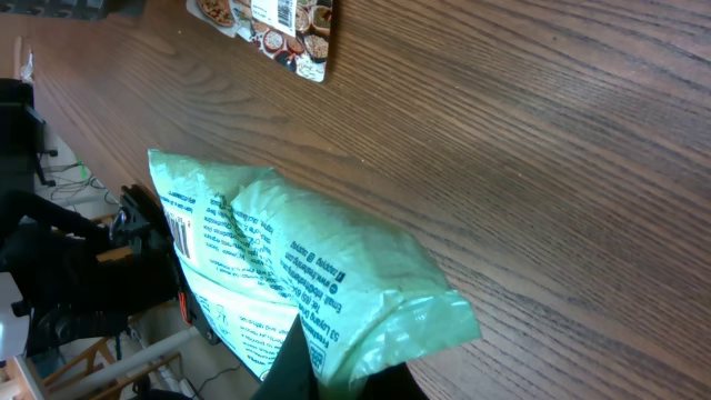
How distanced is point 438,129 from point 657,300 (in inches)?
5.89

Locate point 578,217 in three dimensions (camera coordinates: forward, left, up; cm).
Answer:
(19.8, -12.5, -1.0)

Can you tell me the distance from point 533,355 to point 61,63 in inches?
30.58

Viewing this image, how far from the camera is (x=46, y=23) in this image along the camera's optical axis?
60.7cm

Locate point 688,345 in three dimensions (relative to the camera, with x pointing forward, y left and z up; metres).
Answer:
(0.179, -0.168, -0.073)

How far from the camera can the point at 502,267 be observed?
22.7 cm

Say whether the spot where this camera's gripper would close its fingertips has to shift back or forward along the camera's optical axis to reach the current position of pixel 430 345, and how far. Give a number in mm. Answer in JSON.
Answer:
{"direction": "back", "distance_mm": 20}

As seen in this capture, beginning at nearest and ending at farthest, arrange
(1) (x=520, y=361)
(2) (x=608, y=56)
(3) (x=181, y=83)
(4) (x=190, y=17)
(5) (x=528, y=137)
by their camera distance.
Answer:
(2) (x=608, y=56)
(5) (x=528, y=137)
(1) (x=520, y=361)
(4) (x=190, y=17)
(3) (x=181, y=83)

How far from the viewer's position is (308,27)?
0.822 feet

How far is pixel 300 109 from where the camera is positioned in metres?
0.304

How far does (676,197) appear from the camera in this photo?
0.172 metres

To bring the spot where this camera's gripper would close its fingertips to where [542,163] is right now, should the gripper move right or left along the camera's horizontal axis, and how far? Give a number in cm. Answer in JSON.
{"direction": "right", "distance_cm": 10.8}

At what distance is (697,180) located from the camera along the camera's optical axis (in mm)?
167

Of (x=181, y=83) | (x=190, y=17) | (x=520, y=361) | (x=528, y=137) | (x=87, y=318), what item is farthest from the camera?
(x=181, y=83)

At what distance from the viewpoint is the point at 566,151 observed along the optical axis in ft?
0.643

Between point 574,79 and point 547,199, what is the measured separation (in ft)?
0.216

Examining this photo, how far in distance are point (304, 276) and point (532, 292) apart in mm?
187

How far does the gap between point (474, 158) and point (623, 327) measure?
123mm

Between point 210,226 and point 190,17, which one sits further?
point 190,17

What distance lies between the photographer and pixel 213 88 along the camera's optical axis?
368mm

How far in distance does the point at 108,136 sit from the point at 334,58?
1.448 feet

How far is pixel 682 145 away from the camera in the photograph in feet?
0.550

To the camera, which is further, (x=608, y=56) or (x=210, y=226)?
(x=608, y=56)

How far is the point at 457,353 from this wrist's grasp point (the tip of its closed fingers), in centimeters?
19.3

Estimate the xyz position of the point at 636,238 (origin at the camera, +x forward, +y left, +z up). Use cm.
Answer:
(18.4, -14.6, -2.0)

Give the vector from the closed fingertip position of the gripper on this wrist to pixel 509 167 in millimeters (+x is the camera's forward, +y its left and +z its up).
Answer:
(120, -94, 54)

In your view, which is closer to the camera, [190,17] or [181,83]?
[190,17]
